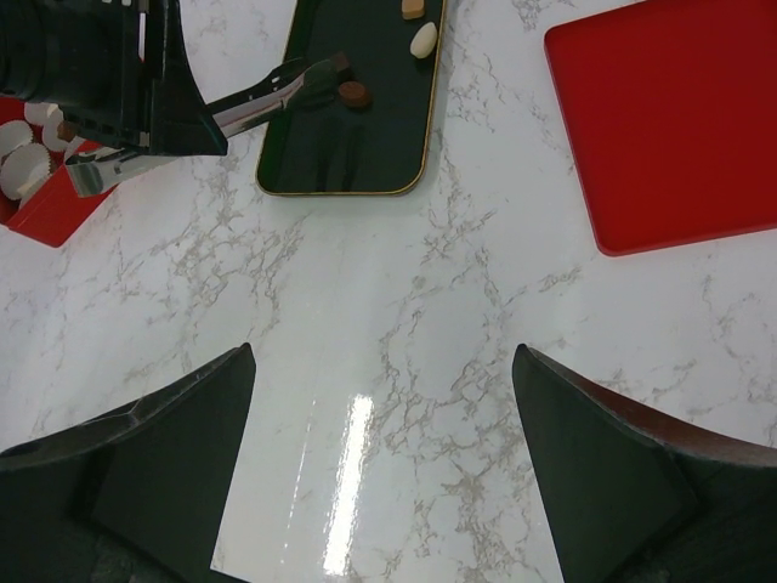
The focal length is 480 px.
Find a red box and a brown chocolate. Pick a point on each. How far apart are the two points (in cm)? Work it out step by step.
Red box: at (55, 211), depth ≈ 54.7 cm
Brown chocolate: at (355, 94), depth ≈ 50.1 cm
Offset in the image plane ≈ 37.2 cm
Depth offset = 54.7 − 50.1 = 4.6 cm
Straight-line distance = √(offset in the image plane² + depth offset²) = √(37.2² + 4.6²) = 37.5 cm
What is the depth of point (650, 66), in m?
0.44
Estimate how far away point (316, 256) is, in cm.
47.6
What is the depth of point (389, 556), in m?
0.38
